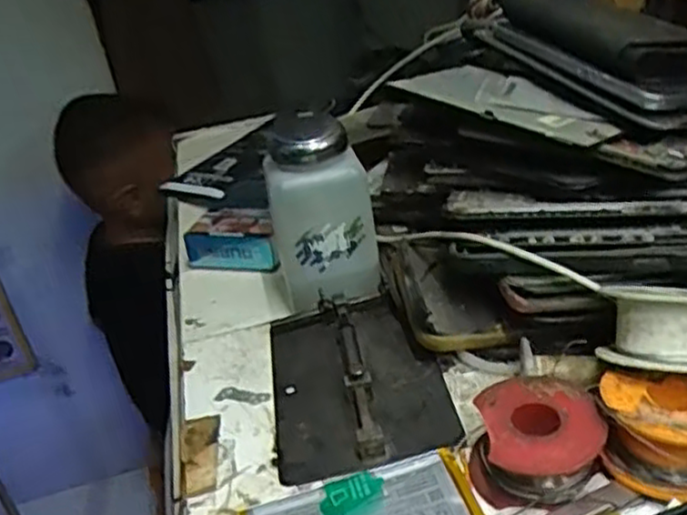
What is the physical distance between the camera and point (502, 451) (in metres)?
0.262

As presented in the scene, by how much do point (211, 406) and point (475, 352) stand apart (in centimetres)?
12.9

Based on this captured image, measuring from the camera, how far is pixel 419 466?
29.0cm

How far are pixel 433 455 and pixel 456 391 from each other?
4.9 centimetres

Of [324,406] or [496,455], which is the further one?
[324,406]

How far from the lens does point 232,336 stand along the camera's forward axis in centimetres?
40.3

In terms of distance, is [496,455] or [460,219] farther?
[460,219]

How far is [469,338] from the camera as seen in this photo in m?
0.339

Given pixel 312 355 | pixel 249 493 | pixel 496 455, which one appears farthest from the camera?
pixel 312 355

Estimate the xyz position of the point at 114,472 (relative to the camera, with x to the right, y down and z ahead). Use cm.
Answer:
(-52.3, 49.2, 169.1)

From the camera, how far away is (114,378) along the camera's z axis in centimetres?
154.7

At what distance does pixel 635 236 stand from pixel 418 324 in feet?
0.356

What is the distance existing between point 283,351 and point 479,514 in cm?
14.7

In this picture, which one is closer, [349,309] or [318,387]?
[318,387]

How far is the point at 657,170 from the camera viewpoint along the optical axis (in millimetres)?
310

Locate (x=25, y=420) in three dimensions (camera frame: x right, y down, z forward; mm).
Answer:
(-685, 353, 1611)

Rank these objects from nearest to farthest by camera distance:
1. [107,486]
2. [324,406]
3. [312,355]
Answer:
[324,406] → [312,355] → [107,486]

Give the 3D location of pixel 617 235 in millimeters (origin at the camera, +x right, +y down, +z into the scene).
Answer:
(127, -10, 329)

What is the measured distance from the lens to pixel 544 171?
0.367 metres

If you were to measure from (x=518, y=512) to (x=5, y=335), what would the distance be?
4.740 feet

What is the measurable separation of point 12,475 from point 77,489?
0.151 meters

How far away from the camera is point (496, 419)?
0.277m

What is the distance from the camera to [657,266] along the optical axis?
0.319m
